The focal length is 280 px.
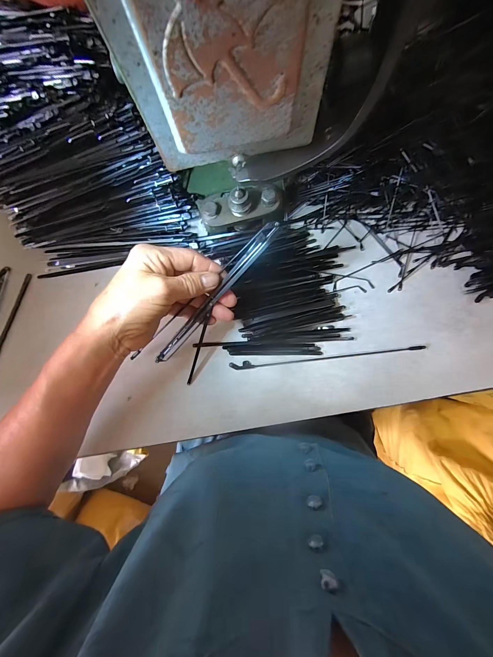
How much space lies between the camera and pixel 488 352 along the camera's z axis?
0.949 feet

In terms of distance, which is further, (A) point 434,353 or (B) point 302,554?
(A) point 434,353

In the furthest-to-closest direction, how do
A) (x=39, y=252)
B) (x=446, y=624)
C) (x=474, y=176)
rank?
1. (x=39, y=252)
2. (x=474, y=176)
3. (x=446, y=624)

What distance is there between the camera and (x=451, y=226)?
0.297 meters

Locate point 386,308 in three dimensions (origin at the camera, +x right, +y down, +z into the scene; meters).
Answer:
(0.152, -0.022, 0.301)

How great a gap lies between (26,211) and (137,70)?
0.264 m

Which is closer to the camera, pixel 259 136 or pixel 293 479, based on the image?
pixel 259 136

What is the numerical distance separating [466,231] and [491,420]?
0.601 m

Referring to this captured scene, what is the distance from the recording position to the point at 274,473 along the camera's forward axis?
0.223 meters

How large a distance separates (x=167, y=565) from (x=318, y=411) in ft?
0.623

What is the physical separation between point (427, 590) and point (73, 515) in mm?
1053

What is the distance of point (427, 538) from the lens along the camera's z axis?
0.598 ft

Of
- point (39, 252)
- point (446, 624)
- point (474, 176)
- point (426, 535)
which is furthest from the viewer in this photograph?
point (39, 252)

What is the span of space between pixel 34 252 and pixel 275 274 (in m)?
0.273

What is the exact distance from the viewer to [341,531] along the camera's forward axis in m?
0.180

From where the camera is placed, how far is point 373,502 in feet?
0.653

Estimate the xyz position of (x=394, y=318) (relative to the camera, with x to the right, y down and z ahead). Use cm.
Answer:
(16.0, -1.1, 30.1)

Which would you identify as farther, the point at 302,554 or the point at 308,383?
the point at 308,383

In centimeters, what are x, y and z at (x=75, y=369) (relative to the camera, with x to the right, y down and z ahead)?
(-12.6, 3.0, 20.4)

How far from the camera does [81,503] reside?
34.85 inches

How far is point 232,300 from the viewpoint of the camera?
261mm

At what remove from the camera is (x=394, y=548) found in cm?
17.2

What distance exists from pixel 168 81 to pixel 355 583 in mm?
263
